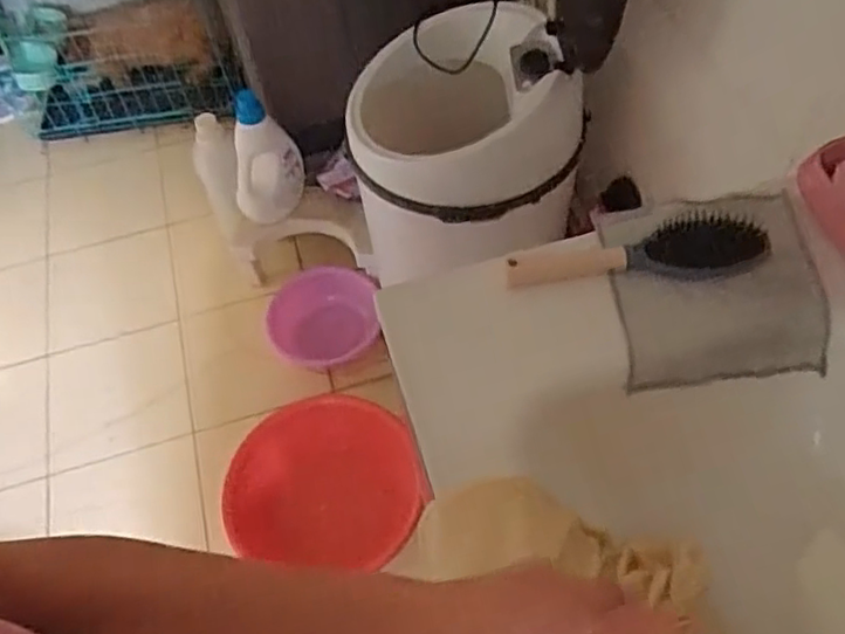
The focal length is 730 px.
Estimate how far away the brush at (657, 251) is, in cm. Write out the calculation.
Edge pixels: (507, 260), (770, 246)
Physical size across the line of sight ≈ 23.5 cm
Apparent size = √((770 - 507)² + (260 - 246)²) = 263 px
Depth = focal length × physical size / apparent size = 730 × 23.5 / 263 = 65.2 cm
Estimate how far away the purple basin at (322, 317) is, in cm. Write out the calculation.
Edge pixels: (265, 325), (380, 325)
Physical size across the line of sight ≈ 25.0 cm
Apparent size = 380 - 265 = 115 px
Depth = focal length × physical size / apparent size = 730 × 25.0 / 115 = 158.7 cm
